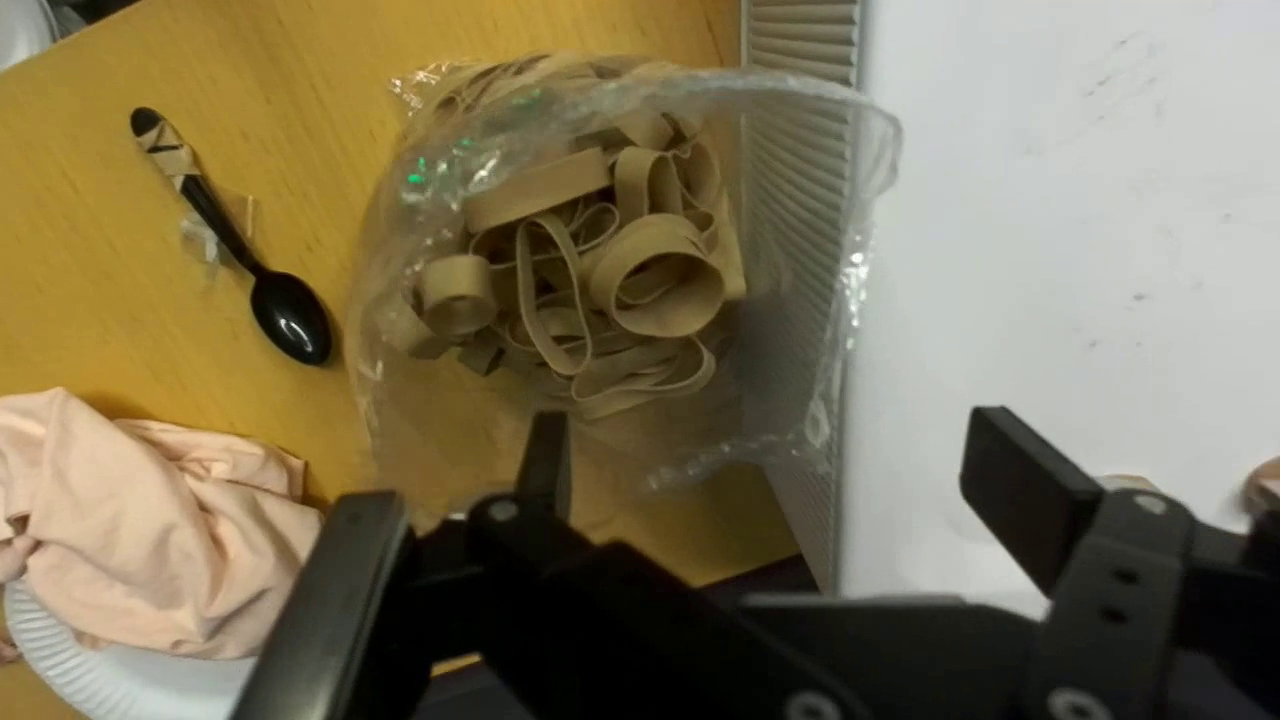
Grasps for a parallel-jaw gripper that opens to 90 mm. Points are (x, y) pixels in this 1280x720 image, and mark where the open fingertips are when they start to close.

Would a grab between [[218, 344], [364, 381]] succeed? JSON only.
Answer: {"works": false, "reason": "slips"}

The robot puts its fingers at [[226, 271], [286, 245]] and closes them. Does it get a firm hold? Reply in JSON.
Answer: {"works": true}

